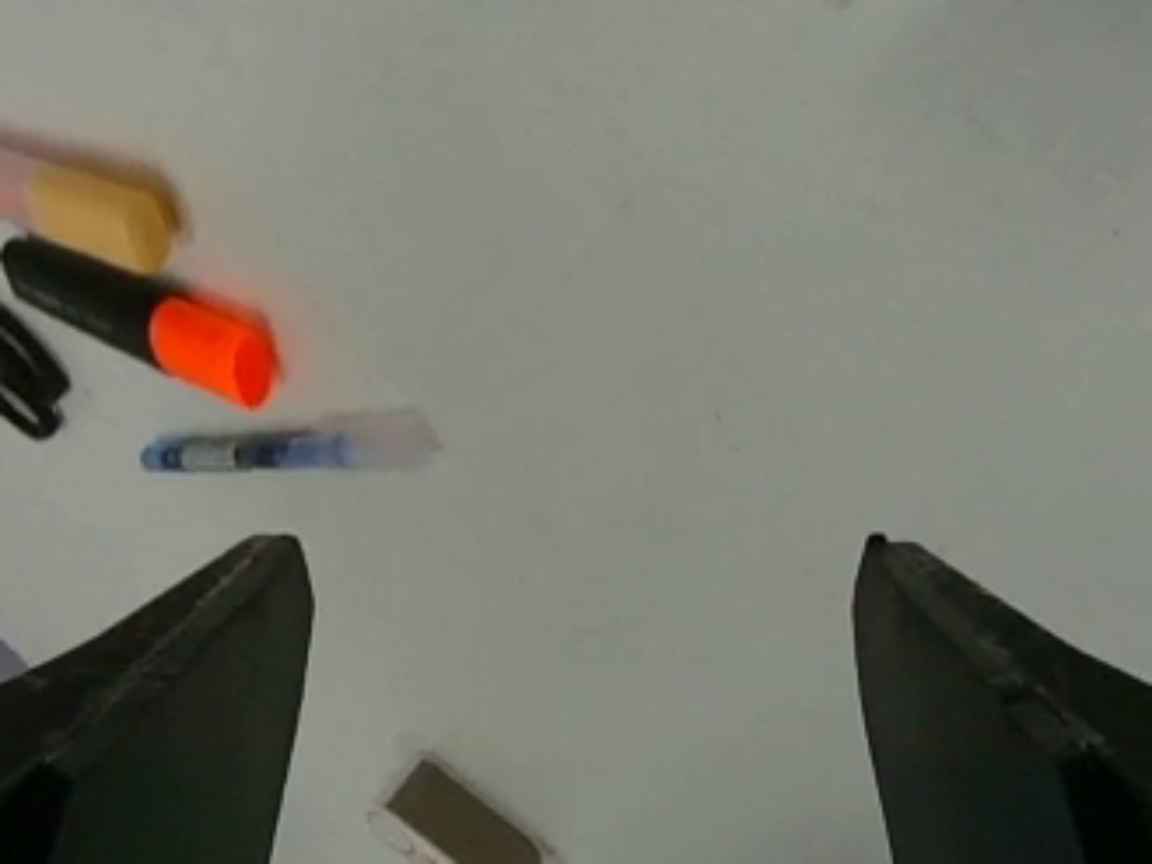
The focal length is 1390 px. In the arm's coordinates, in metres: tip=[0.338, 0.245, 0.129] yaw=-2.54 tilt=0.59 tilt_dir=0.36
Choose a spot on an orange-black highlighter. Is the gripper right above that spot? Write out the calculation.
Orange-black highlighter: at (218, 351)
Where the gripper would land: (988, 98)
Offset right in the picture ≈ -0.193 m
Offset up in the picture ≈ -0.131 m
Picture right, in the arm's axes = (cos(yaw), sin(yaw)) = (cos(-2.54), sin(-2.54)) = (-0.824, -0.566)
Picture up, in the arm's axes = (-sin(yaw), cos(yaw)) = (0.566, -0.824)
Move = offset right × picture right + offset up × picture up = -0.193 × (-0.824, -0.566) + (-0.131) × (0.566, -0.824) = (0.085, 0.217) m
Target = tip + move = (0.338, 0.245) + (0.085, 0.217) = (0.423, 0.462) m
Distance to move = √(0.085² + 0.217²) = 0.233 m
Lined up (within 0.02 m)? 0.233 ≥ 0.02, so no
